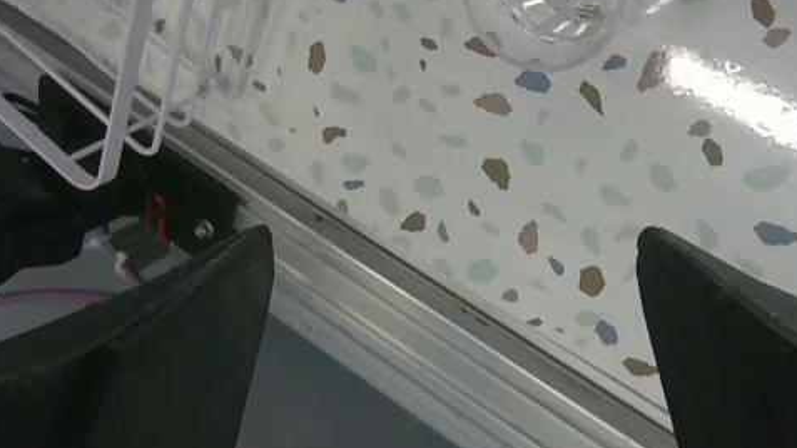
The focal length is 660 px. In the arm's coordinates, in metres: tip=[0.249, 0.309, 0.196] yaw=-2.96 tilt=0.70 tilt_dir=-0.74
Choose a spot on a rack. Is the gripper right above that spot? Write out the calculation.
Rack: pixel (191, 69)
Spot straight below the gripper: (640, 81)
Gap right in the picture ≈ -0.293 m
Gap up in the picture ≈ -0.018 m
Picture right, in the arm's axes = (cos(yaw), sin(yaw)) = (cos(-2.96), sin(-2.96)) = (-0.984, -0.181)
Picture up, in the arm's axes = (-sin(yaw), cos(yaw)) = (0.181, -0.984)
Move = gap right * picture right + gap up * picture up = -0.293 * (-0.984, -0.181) + (-0.018) * (0.181, -0.984) = (0.285, 0.071) m
Target = tip + move = (0.249, 0.309) + (0.285, 0.071) = (0.534, 0.380) m
Distance to move = sqrt(0.285^2 + 0.071^2) = 0.294 m
Lined up (within 0.02 m)? 0.294 >= 0.02, so no
